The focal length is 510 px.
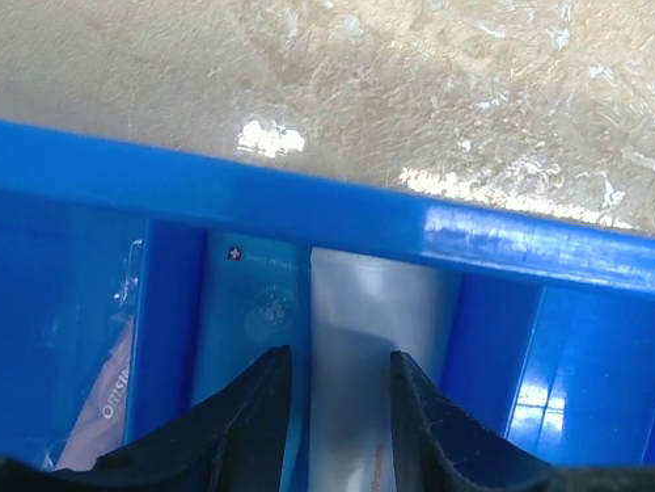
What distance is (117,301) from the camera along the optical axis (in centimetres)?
16.6

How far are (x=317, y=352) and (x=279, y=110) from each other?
74 mm

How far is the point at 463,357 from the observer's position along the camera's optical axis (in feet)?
0.483

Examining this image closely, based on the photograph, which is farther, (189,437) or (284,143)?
(284,143)

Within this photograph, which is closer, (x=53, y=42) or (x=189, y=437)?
(x=189, y=437)

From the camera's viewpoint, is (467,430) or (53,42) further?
(53,42)

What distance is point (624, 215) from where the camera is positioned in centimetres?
16.5

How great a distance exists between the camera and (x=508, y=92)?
16.0 centimetres

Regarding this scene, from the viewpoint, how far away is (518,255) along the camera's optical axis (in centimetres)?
8.2

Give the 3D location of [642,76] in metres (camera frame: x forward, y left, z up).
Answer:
(0.159, -0.102, 0.055)

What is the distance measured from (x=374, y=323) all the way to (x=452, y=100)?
2.92 inches

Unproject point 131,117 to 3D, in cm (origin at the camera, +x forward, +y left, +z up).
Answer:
(16.2, 5.9, 3.9)

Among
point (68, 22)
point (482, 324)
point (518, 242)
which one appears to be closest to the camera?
point (518, 242)

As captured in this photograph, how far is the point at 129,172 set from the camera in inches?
3.20

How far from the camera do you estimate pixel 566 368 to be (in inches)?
6.59

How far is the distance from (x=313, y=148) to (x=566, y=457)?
0.139m

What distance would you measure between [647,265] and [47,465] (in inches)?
7.36

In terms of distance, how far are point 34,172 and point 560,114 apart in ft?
0.482

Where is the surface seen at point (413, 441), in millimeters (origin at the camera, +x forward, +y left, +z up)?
(79, -14, -31)

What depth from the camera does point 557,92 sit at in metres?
0.160

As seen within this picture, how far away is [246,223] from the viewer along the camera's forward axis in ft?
0.270

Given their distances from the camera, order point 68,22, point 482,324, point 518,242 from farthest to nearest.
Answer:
point 68,22
point 482,324
point 518,242

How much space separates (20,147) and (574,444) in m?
0.183
